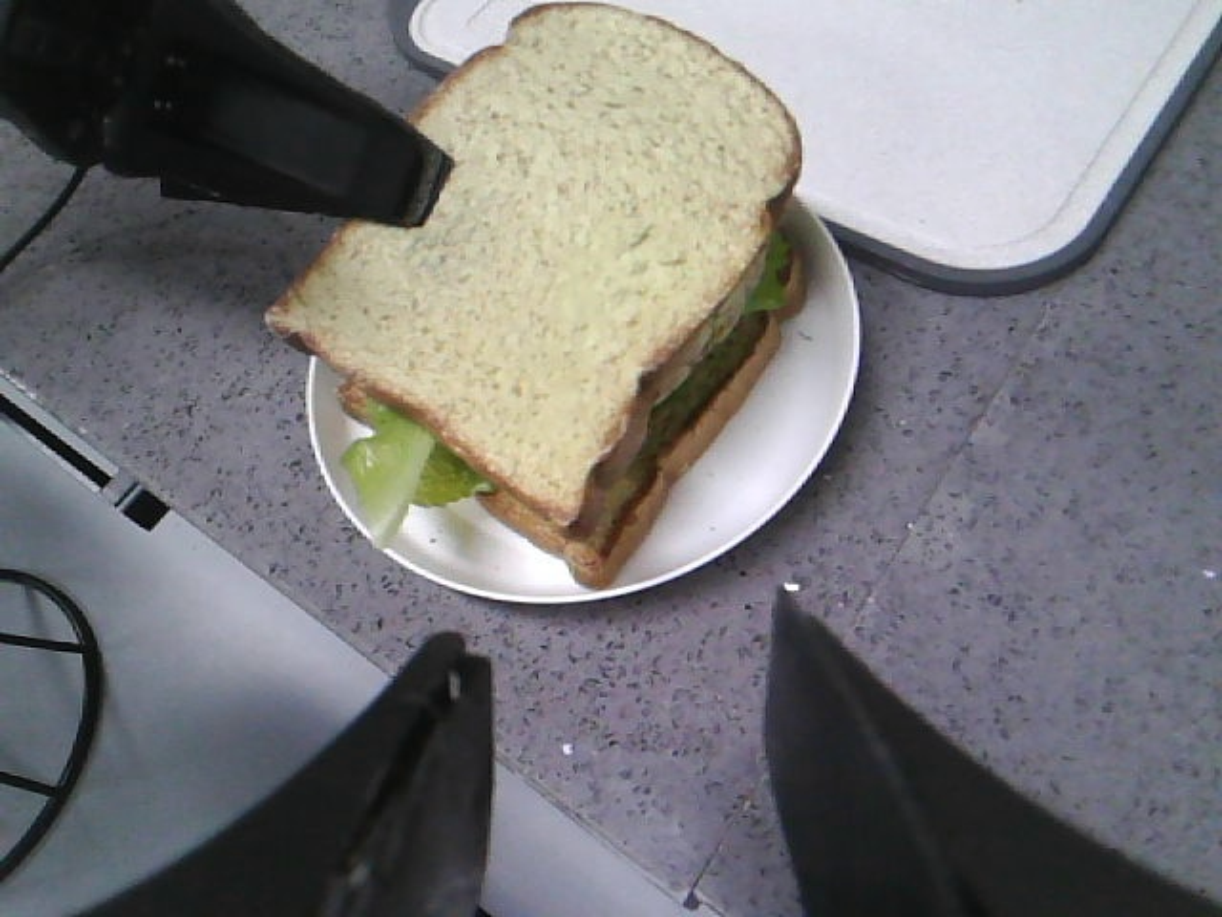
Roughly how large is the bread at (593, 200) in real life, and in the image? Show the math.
True size ≈ 13.5 cm
Opposite edges: (428, 425), (708, 45)
Size in the image = √((708 - 428)² + (425 - 45)²) = 472 px
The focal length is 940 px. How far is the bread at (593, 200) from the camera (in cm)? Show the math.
Distance from the camera = focal length · true size / size in the image = 940 · 13.5 / 472 = 26.9 cm
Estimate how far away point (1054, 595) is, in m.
0.265
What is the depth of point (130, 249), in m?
0.396
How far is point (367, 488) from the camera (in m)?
0.264
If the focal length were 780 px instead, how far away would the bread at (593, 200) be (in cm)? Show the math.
Distance from the camera = focal length · true size / size in the image = 780 · 13.5 / 472 = 22.3 cm
